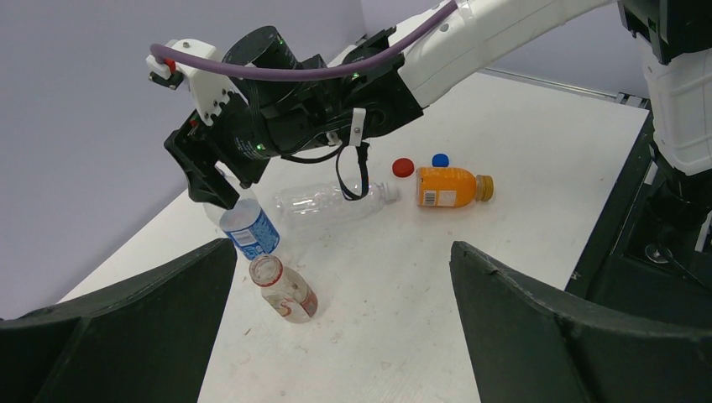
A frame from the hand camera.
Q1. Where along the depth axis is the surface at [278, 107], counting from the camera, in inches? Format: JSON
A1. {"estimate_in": 12.2}

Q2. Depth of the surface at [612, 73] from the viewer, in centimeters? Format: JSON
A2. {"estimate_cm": 70.5}

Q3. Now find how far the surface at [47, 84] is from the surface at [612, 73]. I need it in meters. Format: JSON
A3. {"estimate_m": 0.976}

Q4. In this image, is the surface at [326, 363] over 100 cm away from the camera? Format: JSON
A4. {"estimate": false}

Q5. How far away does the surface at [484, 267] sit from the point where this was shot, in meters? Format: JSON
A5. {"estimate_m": 0.112}

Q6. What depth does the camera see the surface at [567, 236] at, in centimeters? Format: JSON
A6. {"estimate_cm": 53.9}

